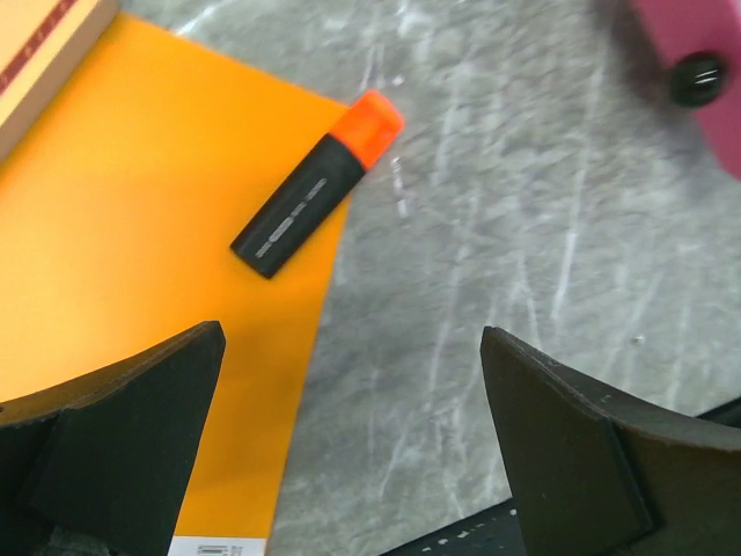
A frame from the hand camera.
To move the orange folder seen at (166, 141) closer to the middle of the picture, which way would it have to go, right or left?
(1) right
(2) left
(1)
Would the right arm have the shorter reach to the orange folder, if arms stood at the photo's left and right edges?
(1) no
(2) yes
(1)
